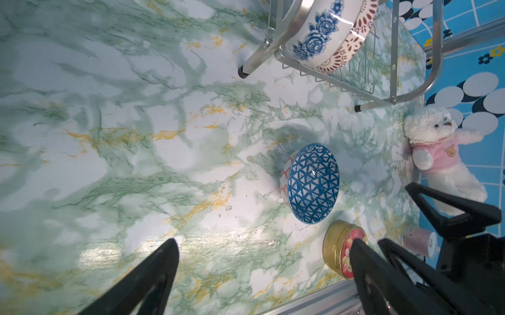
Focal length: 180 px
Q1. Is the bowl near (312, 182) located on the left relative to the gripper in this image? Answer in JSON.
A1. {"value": false}

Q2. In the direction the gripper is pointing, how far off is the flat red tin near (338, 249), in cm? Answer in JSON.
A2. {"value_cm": 15.9}

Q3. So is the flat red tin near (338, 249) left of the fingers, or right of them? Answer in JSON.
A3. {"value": "right"}

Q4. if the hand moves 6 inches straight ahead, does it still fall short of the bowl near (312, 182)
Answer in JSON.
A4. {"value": true}

